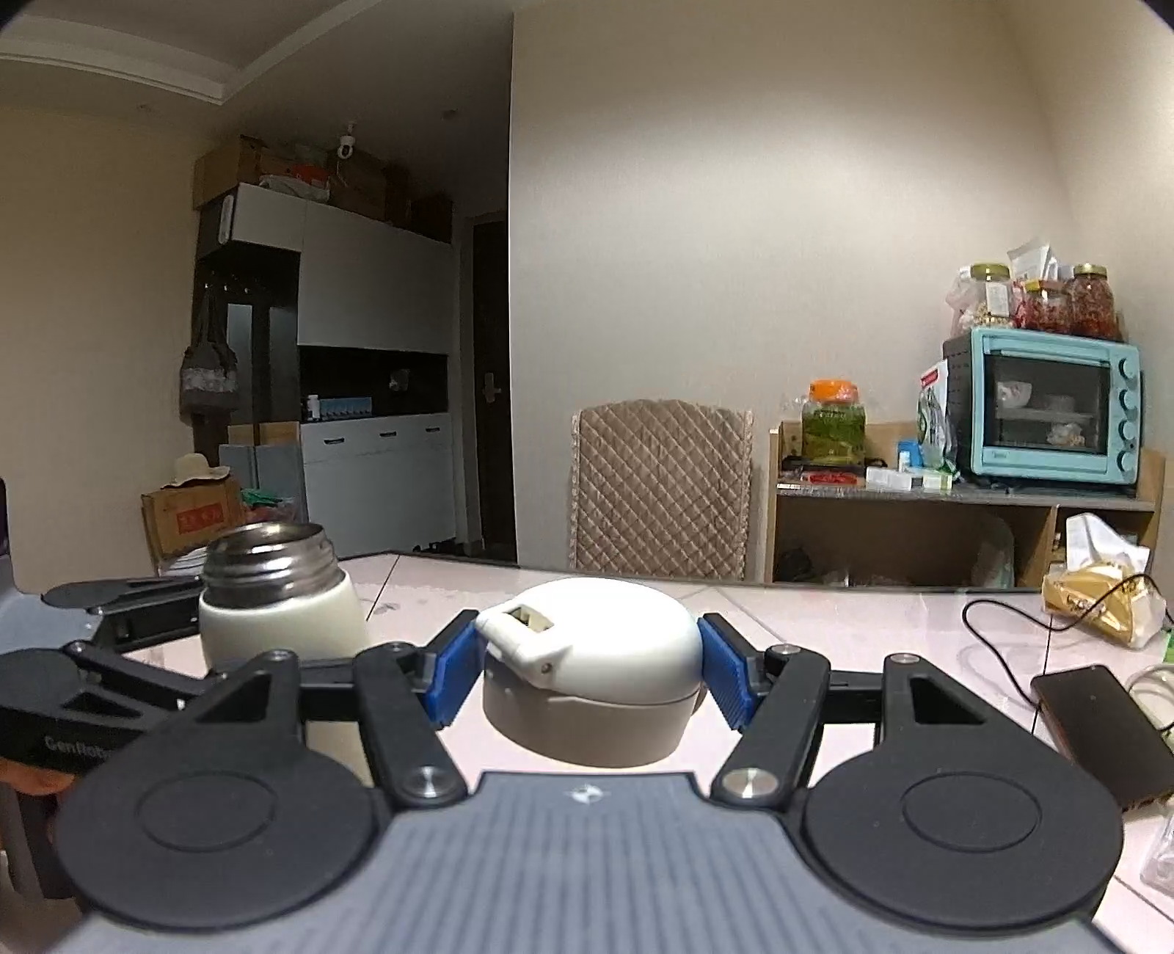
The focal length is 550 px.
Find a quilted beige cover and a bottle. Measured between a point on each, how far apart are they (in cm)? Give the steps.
Quilted beige cover: pixel (658, 472), depth ≈ 125.6 cm
Bottle: pixel (275, 581), depth ≈ 15.3 cm
Offset across the image ≈ 26.7 cm
Depth offset = 125.6 - 15.3 = 110.3 cm
Straight-line distance = √(offset across the image² + depth offset²) = √(26.7² + 110.3²) = 113.5 cm
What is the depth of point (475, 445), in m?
3.341
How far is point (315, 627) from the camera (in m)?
0.158
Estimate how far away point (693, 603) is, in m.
0.554
